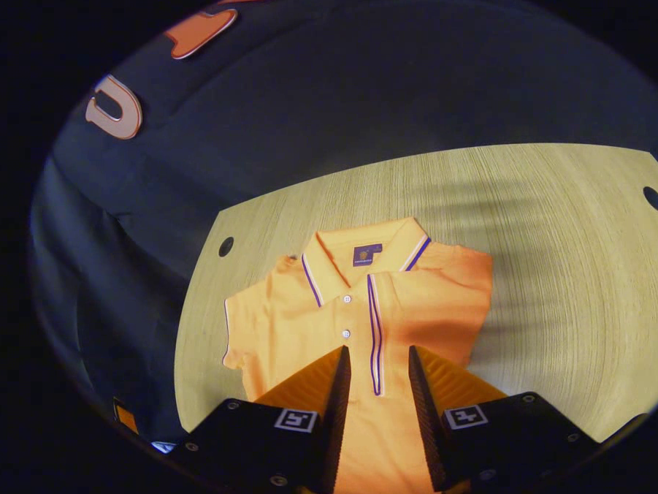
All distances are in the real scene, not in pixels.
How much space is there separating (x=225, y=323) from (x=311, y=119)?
0.38 meters

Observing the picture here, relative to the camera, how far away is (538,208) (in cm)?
18.7

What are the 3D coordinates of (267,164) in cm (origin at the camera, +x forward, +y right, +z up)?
(41.2, -12.2, 17.7)

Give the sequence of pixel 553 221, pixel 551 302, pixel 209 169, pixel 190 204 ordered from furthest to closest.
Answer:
pixel 190 204 > pixel 209 169 > pixel 553 221 > pixel 551 302

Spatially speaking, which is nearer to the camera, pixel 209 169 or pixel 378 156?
pixel 378 156

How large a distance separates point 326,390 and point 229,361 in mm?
282

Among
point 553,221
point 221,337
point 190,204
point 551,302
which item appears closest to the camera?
point 551,302

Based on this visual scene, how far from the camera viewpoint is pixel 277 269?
33.8cm

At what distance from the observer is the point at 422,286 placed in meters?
0.21

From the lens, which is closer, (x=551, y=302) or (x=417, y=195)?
(x=551, y=302)

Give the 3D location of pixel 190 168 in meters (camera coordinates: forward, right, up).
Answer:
(0.435, -0.320, 0.197)

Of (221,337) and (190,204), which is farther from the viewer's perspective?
(190,204)

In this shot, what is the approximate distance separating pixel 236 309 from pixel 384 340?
0.812 feet

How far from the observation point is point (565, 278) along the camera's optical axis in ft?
0.46

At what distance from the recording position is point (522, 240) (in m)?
0.18

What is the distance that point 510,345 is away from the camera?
146 mm

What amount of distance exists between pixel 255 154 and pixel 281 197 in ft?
0.38

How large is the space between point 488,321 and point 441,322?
46 mm

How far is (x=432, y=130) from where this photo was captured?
0.904 feet

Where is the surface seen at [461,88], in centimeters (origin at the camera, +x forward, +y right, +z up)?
(18.9, 14.7, 22.5)

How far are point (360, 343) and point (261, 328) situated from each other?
153 millimetres

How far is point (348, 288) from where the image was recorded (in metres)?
0.28

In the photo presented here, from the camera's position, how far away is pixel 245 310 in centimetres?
33.8
